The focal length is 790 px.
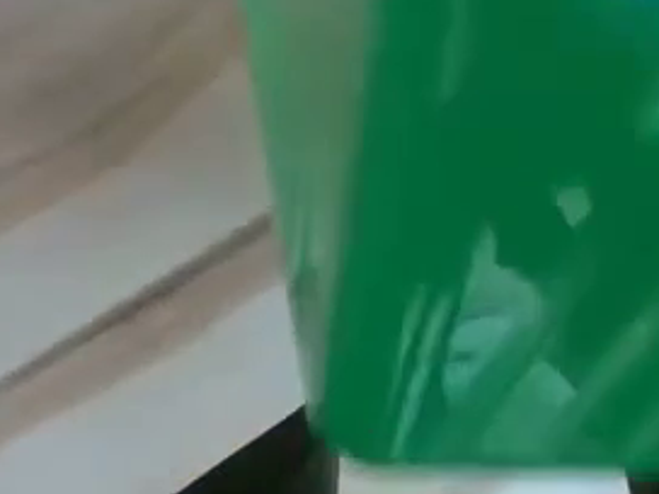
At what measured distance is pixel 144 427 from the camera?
141 millimetres

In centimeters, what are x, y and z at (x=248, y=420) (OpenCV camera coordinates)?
(-1.5, 3.2, 14.5)

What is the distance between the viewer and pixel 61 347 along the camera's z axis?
0.432 ft

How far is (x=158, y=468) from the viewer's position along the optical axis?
0.145m

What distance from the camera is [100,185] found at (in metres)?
0.122

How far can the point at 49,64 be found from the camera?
11.4 cm

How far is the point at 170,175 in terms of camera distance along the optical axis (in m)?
0.124

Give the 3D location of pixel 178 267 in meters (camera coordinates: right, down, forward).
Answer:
(-0.024, 0.004, 0.130)

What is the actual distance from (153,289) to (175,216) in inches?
0.52

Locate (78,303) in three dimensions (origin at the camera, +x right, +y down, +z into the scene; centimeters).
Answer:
(-3.9, 0.9, 12.9)

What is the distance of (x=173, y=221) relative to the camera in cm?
12.7

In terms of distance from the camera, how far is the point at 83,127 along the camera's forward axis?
0.118 meters

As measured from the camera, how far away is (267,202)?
0.129m
